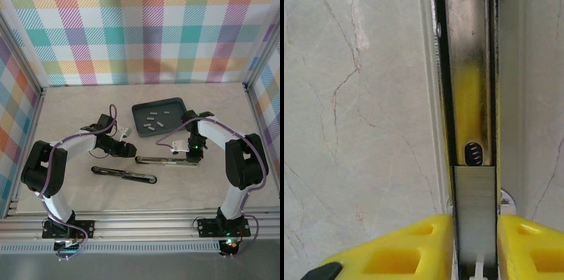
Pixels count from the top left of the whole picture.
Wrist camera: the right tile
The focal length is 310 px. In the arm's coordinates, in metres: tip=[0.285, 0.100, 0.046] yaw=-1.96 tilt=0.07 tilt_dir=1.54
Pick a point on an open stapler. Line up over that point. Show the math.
Open stapler: at (469, 83)
Going straight down, the gripper lands at: (475, 221)
Offset right in the image ≈ -0.001 m
Offset up in the image ≈ 0.045 m
Image right, in the arm's axes = (cos(yaw), sin(yaw)) = (cos(-1.96), sin(-1.96)) = (-0.379, -0.925)
Image up, in the arm's axes = (-sin(yaw), cos(yaw)) = (0.925, -0.379)
Move = offset right × image right + offset up × image up = -0.001 × (-0.379, -0.925) + 0.045 × (0.925, -0.379) = (0.042, -0.016) m
Goal = tip + move = (0.285, 0.100) + (0.042, -0.016) = (0.327, 0.084) m
Length of the move = √(0.042² + (-0.016)²) = 0.045 m
Lined up to begin with (within 0.02 m)? 0.045 ≥ 0.02, so no
